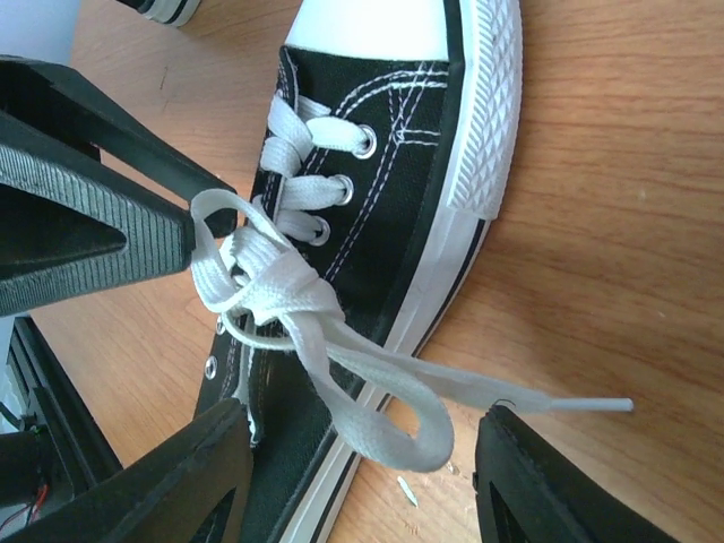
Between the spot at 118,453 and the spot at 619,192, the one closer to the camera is the spot at 619,192.
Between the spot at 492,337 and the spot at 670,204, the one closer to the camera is the spot at 670,204.
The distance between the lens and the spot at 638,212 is 4.2 inches.
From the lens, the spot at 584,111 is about 4.6 inches away.
